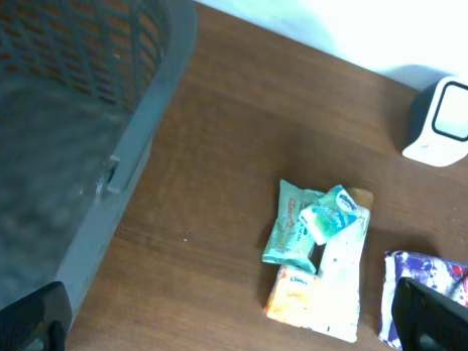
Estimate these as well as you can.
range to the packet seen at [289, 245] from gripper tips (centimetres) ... 37.8
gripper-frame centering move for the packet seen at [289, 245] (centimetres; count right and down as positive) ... [7.9, 21.1]
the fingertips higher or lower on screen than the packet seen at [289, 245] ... lower
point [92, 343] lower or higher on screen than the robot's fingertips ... lower
